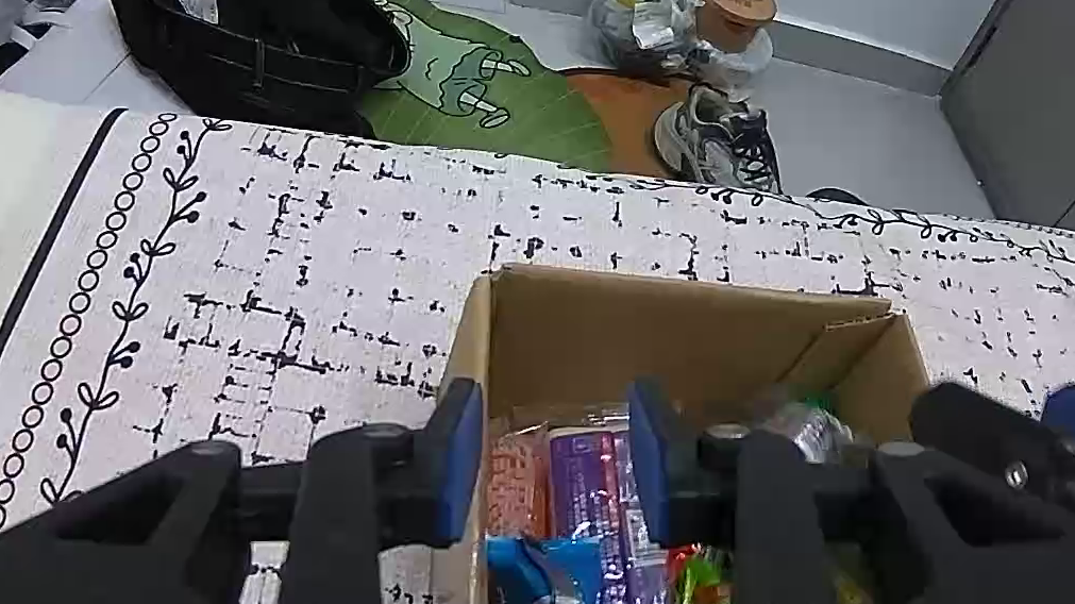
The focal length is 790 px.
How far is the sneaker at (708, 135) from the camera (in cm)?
115.7
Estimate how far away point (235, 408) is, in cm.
28.3
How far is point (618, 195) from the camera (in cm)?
40.4
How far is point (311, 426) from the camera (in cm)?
28.5
